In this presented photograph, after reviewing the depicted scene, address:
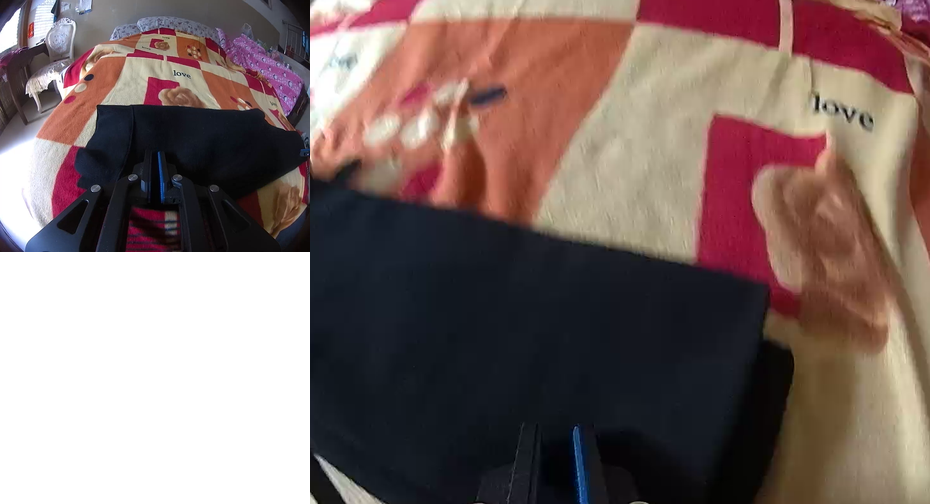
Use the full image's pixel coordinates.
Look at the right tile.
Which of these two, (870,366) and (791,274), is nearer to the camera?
(870,366)

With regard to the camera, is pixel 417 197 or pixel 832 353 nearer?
pixel 832 353

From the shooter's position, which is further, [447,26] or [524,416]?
[447,26]

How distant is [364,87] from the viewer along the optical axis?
30.6 cm

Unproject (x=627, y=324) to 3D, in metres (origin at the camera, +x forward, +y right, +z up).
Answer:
(0.134, 0.003, -0.025)

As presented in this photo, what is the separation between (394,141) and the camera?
245mm

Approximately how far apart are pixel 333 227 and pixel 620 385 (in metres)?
0.170

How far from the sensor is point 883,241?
18.9cm

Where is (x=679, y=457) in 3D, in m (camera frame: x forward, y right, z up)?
(0.105, 0.020, -0.060)

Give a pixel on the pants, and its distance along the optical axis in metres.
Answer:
(453, 330), 0.133 metres

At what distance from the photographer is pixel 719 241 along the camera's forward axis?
187 mm

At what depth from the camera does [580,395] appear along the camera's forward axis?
118mm

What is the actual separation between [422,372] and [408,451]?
2.9 cm

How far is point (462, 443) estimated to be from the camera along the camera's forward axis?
0.354 ft

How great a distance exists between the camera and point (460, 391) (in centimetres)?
11.9

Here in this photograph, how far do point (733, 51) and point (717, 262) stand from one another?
0.217 metres

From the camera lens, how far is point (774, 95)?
0.906 ft

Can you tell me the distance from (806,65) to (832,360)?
0.838 feet
